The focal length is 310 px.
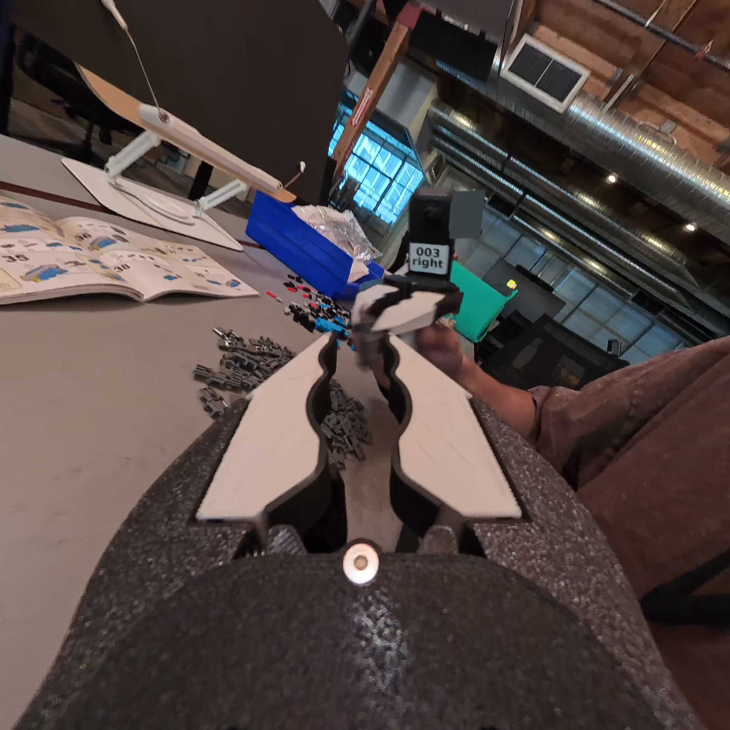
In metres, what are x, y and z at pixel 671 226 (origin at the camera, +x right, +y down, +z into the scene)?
(4.097, -1.849, 4.097)

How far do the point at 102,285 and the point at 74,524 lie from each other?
0.634ft

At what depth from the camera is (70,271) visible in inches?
9.29

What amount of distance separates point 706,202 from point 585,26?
2004mm

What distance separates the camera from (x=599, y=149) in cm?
296.1

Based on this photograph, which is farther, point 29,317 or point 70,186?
point 70,186

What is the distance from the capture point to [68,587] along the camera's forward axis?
0.393 ft

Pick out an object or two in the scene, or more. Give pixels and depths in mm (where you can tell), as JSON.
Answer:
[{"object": "clear bag", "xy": [332, 227]}, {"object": "white stand", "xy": [133, 156], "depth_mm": 421}, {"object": "blue bin", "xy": [308, 253], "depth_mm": 651}, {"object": "plain grey table", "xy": [79, 414], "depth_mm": 174}, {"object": "open booklet", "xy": [118, 256], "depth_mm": 304}]

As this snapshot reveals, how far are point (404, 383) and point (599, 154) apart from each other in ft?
13.925

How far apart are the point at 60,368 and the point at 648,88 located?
4923mm

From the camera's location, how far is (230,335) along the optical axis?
32.0 centimetres

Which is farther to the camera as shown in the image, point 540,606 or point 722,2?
point 722,2

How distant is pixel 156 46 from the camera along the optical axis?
0.341 meters

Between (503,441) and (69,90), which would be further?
(69,90)

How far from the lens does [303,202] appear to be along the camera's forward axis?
0.605 metres

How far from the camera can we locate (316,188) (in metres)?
0.619

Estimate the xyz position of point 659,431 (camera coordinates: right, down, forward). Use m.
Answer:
(0.295, 0.067, 0.307)

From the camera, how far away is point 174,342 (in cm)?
26.9
